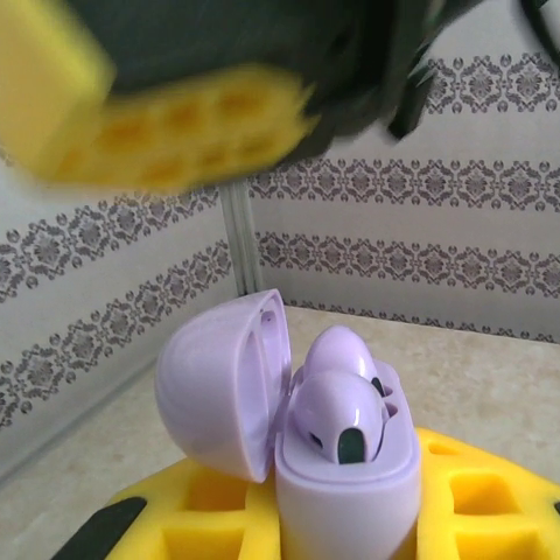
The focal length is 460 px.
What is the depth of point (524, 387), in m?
0.56
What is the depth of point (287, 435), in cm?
6.3
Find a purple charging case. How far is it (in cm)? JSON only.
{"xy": [348, 496], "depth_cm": 5.4}
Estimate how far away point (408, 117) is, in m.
0.14
